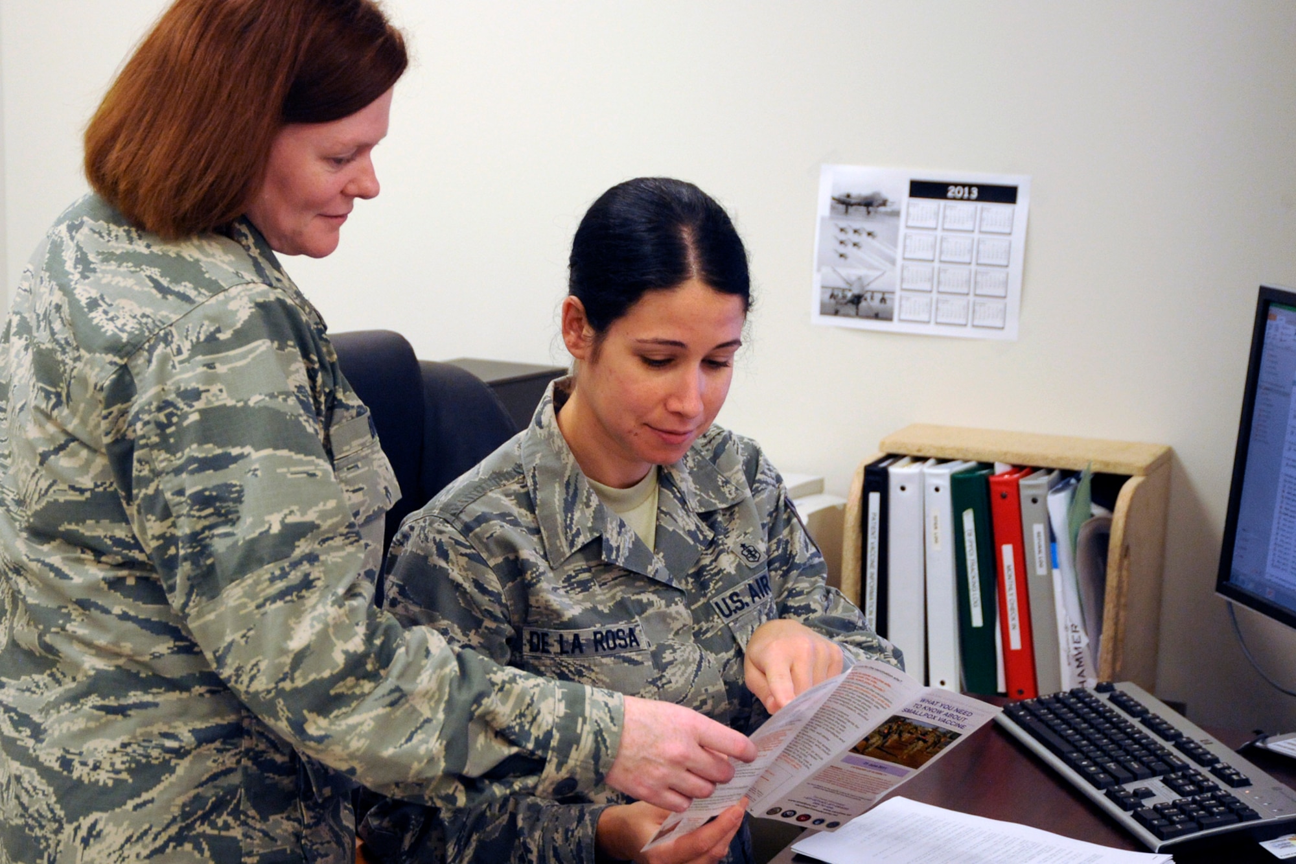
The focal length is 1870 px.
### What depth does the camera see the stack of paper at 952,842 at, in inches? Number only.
59.0

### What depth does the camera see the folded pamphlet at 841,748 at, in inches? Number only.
56.2

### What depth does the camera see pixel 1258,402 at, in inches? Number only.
72.4

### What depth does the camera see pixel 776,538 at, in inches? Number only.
68.4

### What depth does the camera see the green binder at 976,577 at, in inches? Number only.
85.7

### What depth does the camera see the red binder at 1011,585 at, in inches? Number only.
85.2

